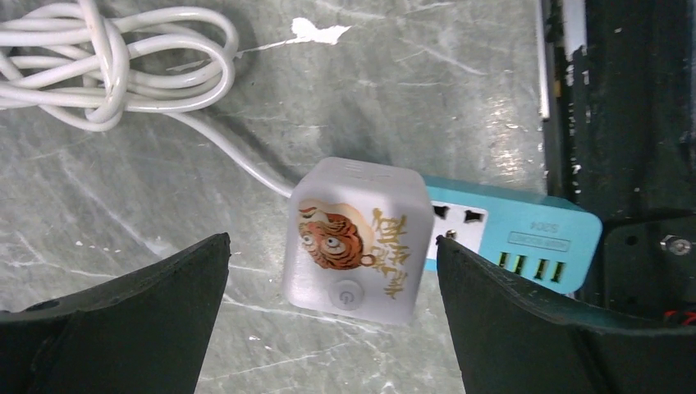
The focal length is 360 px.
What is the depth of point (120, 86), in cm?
18.3
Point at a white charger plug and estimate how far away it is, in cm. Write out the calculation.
Position in the image: (361, 221)
Edge pixels: (288, 225), (426, 252)
Apparent span = √((426 − 288)² + (252 − 225)²) = 141 px
True span ≈ 5.5 cm
Distance = focal length × true span ÷ apparent span = 360 × 5.5 ÷ 141 = 14.0 cm
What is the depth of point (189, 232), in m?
0.24
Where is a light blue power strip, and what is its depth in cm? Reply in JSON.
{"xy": [542, 234], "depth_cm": 19.3}
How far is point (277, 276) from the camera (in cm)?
24.8
